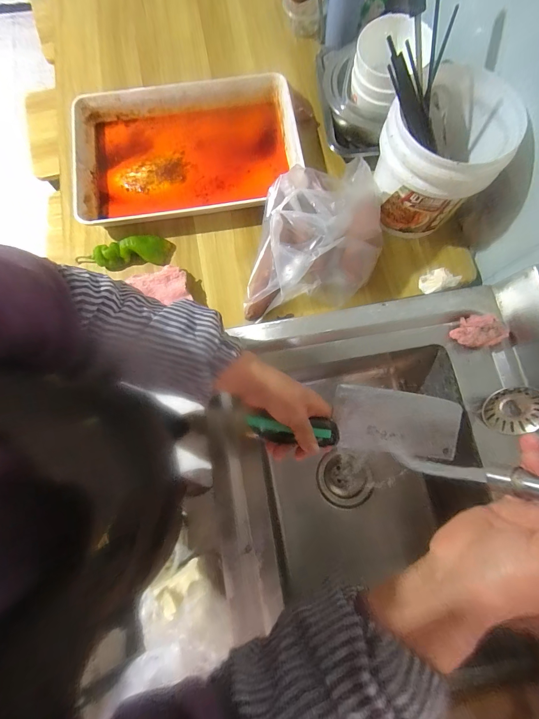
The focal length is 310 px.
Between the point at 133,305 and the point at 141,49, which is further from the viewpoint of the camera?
the point at 141,49

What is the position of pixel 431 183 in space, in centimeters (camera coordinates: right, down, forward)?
(19.9, -21.8, 37.7)

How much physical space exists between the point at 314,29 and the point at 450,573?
815mm

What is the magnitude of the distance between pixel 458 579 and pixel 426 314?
322 mm

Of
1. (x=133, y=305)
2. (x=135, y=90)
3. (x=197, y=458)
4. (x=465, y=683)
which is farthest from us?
(x=197, y=458)

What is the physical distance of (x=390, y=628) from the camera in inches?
8.42

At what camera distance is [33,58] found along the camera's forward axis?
2.804 feet

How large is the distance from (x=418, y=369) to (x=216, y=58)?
2.503 ft

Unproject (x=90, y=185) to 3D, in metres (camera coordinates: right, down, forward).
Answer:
(-0.291, -0.283, 0.503)

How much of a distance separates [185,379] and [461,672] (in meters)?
0.453

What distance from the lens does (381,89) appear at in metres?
0.427

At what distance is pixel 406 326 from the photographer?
43.5 centimetres

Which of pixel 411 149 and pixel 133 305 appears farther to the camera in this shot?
pixel 411 149

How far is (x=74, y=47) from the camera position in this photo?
0.639 m

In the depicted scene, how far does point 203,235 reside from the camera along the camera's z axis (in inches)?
20.07

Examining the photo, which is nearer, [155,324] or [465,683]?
[155,324]

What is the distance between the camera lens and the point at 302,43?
0.549 metres

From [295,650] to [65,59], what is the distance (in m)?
1.061

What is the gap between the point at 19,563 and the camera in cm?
17.9

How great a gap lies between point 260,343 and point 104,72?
73.2 cm

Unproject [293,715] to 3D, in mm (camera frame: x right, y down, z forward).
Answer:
(15, 224, 204)

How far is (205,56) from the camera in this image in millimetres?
647

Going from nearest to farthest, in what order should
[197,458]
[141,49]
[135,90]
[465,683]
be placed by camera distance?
[465,683] → [135,90] → [141,49] → [197,458]
